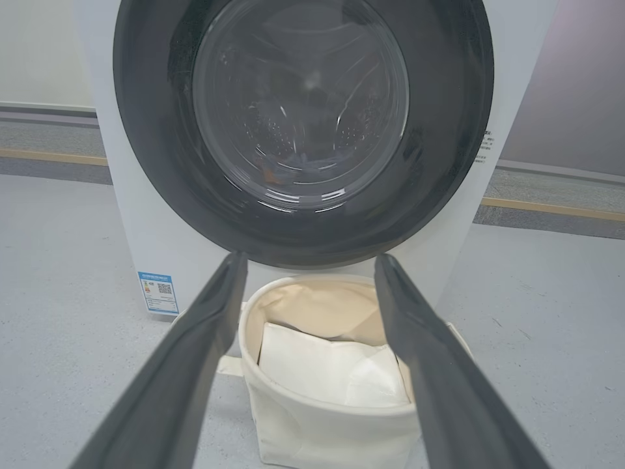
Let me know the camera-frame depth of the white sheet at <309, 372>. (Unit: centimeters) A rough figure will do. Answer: About 55 centimeters.
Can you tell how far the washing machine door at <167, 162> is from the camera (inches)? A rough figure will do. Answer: About 18 inches.
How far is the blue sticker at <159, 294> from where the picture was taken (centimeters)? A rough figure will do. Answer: About 68 centimeters.
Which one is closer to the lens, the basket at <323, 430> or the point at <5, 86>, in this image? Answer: The basket at <323, 430>.
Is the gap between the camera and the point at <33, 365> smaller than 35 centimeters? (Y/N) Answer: N.
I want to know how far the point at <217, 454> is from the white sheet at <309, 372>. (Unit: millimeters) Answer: About 193 millimeters.
